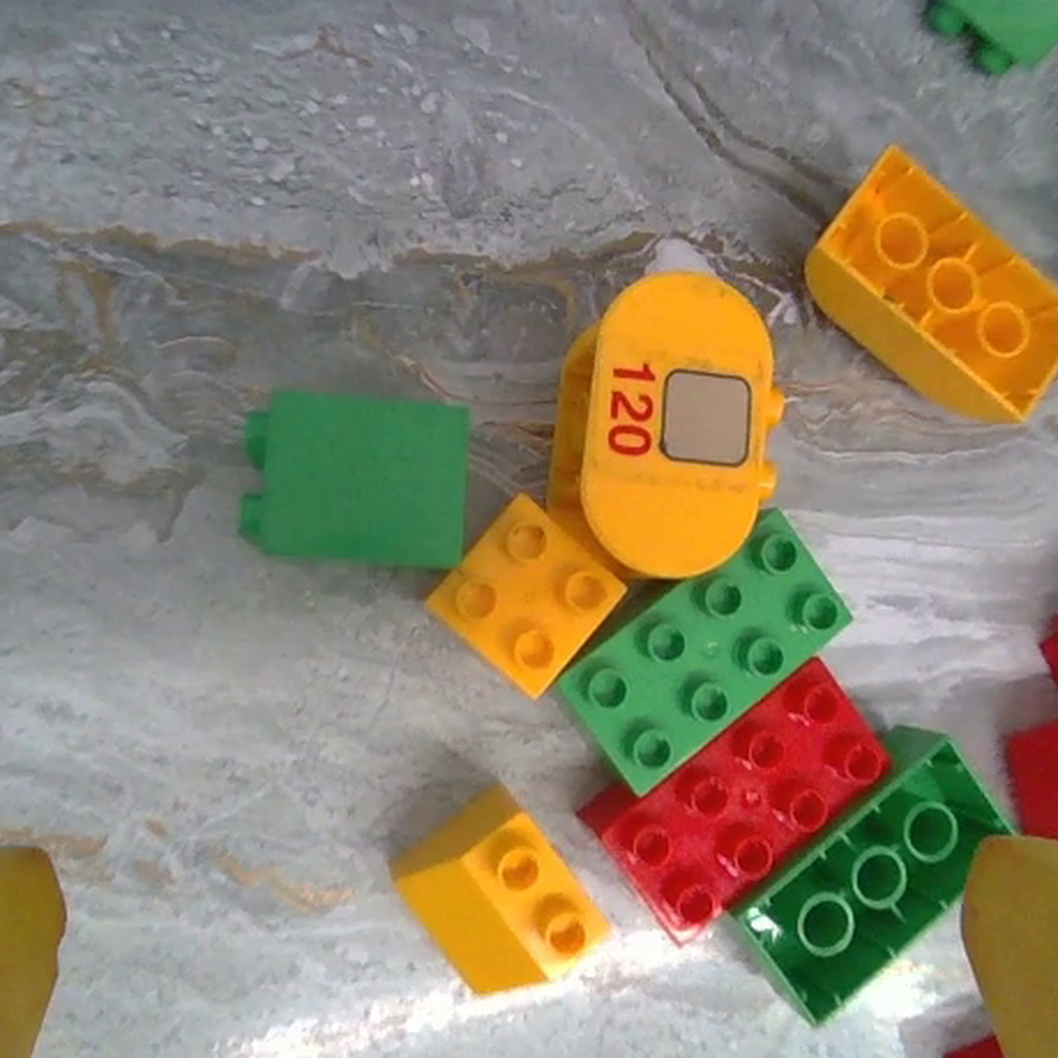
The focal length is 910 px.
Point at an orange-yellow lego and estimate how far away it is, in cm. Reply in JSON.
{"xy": [911, 275], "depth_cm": 21.0}
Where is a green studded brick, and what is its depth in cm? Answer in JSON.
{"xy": [849, 904], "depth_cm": 20.0}
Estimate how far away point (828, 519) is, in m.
0.223
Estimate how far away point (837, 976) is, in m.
0.200
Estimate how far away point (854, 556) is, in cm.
22.4
